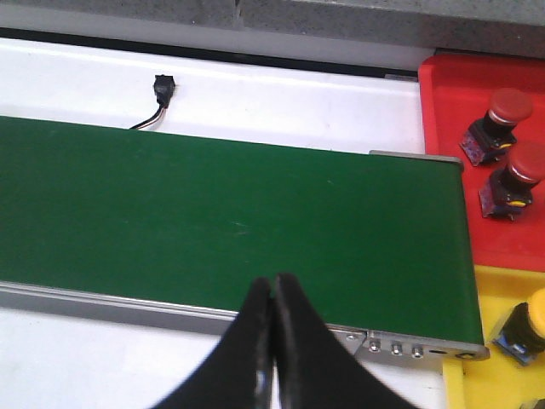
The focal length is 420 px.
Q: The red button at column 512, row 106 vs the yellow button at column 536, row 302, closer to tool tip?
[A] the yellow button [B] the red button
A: A
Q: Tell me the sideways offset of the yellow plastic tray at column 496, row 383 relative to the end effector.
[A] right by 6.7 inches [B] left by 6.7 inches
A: A
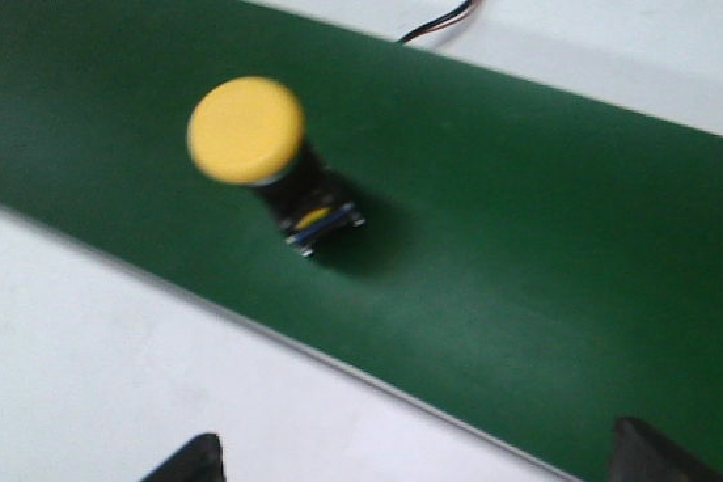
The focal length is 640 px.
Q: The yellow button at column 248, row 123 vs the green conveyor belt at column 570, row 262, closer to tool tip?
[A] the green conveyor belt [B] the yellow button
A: B
